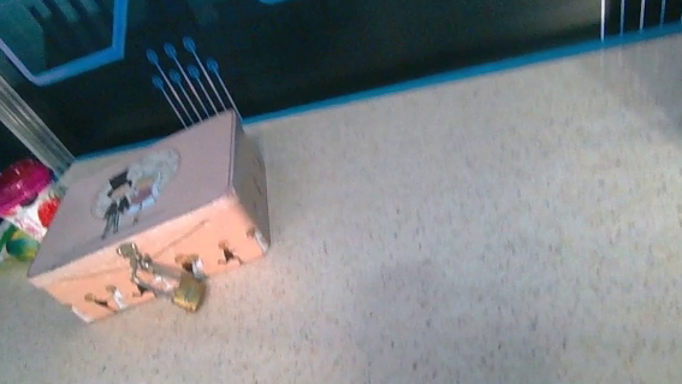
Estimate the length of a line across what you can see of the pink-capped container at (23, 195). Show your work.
Actual size ~ 8.6 cm
Edges: (10, 222), (43, 165)
Apparent size = sqrt((43 - 10)**2 + (222 - 165)**2) = 66 px
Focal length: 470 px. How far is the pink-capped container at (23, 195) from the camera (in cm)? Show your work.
Depth = focal length * actual size / apparent size = 470 * 8.6 / 66 = 61.2 cm
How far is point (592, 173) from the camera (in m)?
0.40
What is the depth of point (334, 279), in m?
0.43
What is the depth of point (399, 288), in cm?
39.7
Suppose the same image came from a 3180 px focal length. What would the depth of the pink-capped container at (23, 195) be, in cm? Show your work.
Depth = focal length * actual size / apparent size = 3180 * 8.6 / 66 = 414.4 cm
